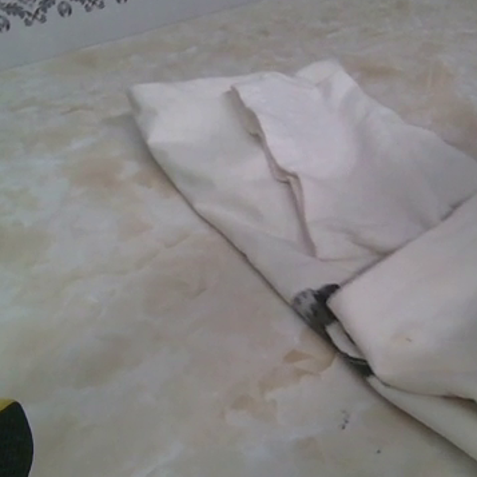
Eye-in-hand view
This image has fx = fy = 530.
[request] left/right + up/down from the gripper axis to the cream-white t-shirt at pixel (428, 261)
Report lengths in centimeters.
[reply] 7.6 centimeters to the right, 6.6 centimeters down
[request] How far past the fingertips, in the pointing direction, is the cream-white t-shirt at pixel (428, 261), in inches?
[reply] 7.3 inches
